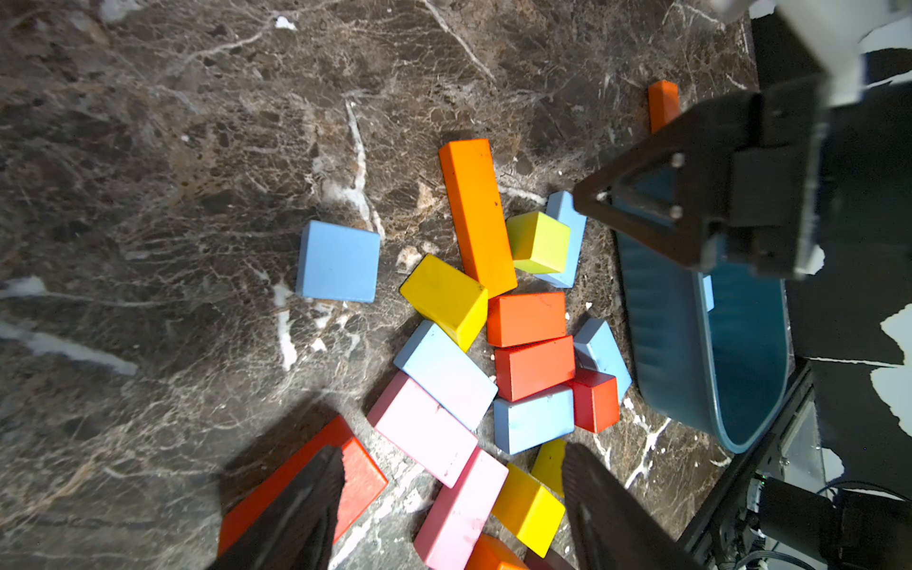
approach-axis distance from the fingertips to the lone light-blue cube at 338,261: 6.0 centimeters
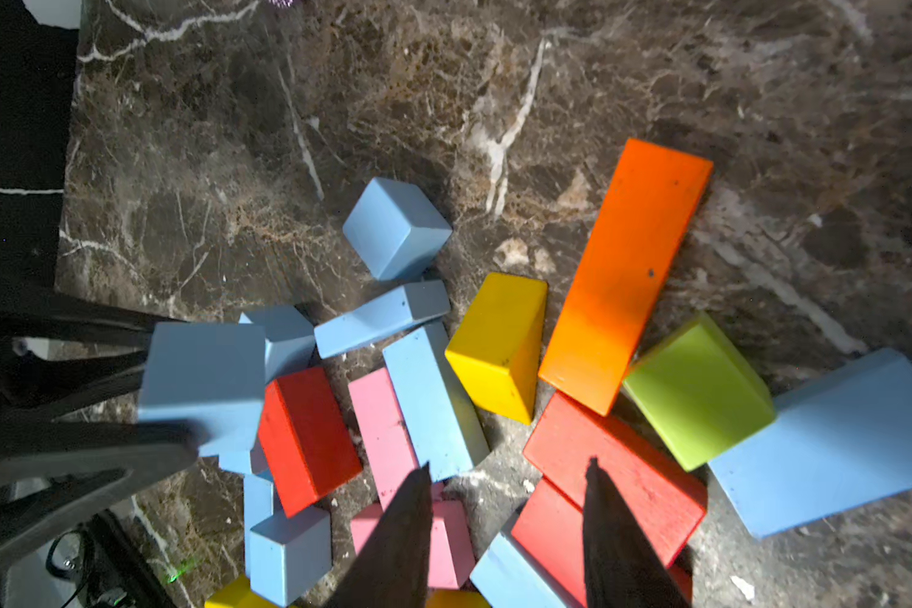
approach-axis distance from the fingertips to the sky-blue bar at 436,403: 7.1 centimeters
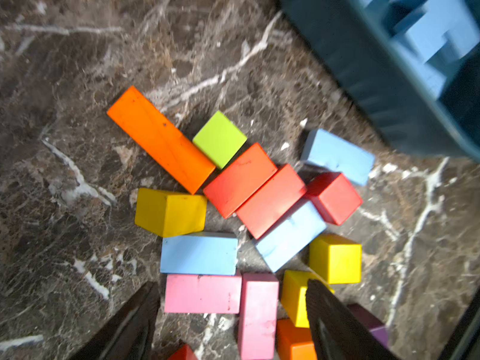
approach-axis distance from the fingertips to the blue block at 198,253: 5.4 centimeters
